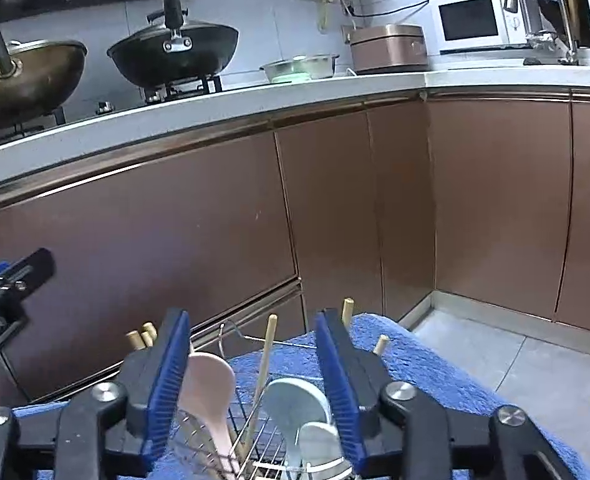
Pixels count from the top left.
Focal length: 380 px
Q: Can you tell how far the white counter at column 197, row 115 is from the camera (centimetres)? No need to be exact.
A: 57 centimetres
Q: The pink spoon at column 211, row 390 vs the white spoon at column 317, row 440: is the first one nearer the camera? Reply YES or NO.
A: NO
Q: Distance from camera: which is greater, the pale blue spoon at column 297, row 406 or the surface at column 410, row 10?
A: The surface at column 410, row 10
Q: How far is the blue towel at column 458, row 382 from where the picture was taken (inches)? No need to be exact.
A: 15 inches
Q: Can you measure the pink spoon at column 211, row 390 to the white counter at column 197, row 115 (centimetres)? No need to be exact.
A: 45 centimetres
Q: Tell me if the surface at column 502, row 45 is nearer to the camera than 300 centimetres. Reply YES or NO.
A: YES
